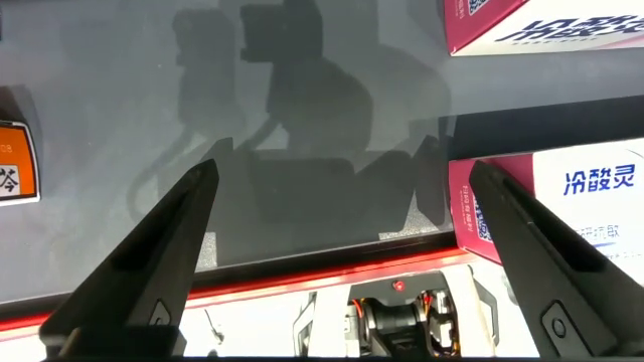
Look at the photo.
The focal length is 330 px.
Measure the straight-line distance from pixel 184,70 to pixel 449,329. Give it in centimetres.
approximately 97.1 cm
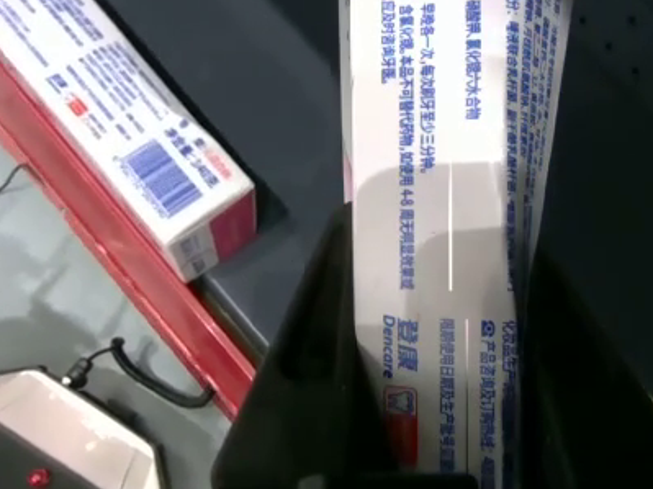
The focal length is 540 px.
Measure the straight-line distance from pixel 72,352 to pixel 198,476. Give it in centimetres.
approximately 34.6 cm
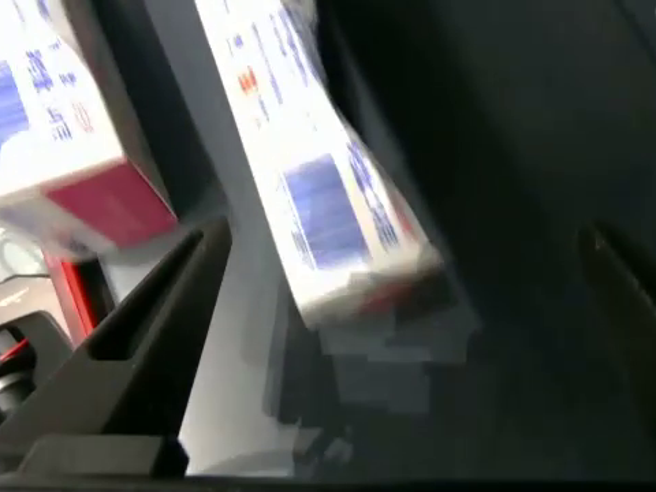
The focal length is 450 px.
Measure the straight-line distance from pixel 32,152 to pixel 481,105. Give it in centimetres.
approximately 17.7 cm
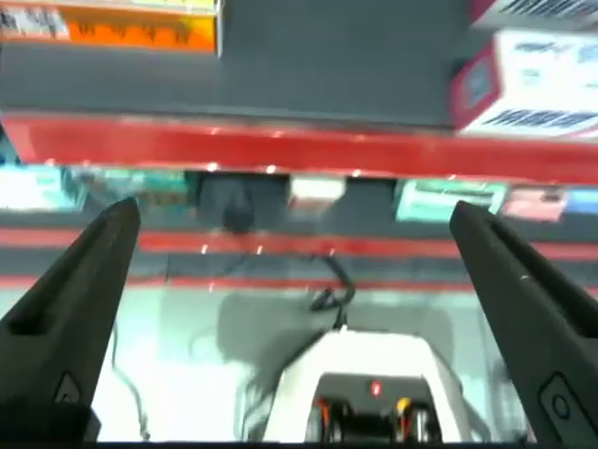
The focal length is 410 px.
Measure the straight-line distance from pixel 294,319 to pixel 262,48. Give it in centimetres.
approximately 91.3 cm
